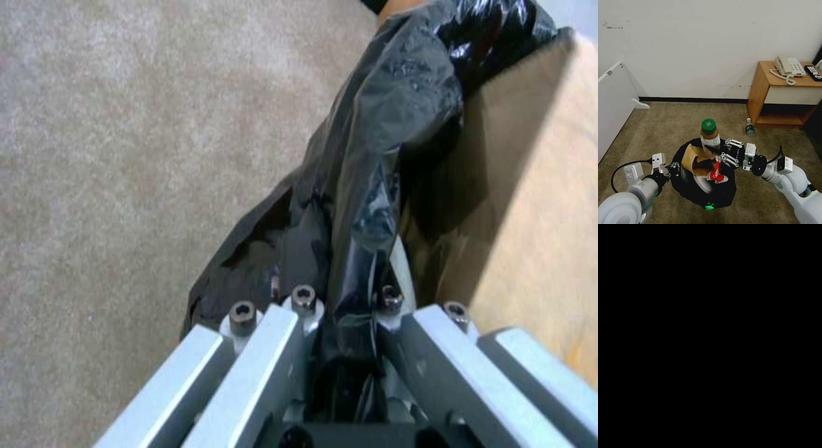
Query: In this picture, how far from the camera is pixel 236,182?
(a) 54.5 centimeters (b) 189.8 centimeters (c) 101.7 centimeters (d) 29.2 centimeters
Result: a
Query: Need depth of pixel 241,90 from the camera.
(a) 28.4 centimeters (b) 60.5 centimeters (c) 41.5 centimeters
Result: b
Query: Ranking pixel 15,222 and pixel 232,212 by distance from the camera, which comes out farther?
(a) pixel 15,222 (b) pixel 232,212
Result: b
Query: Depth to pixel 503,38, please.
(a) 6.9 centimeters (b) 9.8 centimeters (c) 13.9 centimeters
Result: c
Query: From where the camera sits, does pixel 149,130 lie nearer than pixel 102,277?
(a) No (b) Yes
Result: a
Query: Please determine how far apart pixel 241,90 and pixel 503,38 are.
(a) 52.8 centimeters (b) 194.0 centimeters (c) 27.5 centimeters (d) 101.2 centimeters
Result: a
